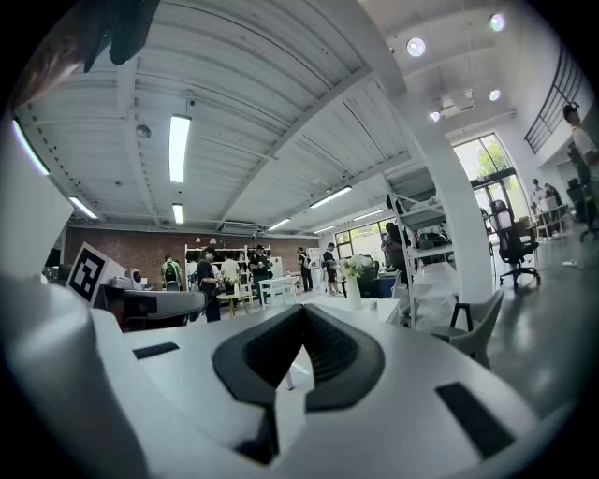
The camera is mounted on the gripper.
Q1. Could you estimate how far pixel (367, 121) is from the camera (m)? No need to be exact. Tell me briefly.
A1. The camera sees pixel (367, 121) at a depth of 1.61m.

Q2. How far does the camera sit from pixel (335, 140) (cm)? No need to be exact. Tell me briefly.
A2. The camera sees pixel (335, 140) at a depth of 200cm.

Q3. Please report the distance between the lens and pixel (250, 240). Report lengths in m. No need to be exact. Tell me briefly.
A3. Pixel (250, 240) lies at roughly 4.82m from the camera.

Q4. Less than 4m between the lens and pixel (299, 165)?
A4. Yes.

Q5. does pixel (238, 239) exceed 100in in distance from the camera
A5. Yes.

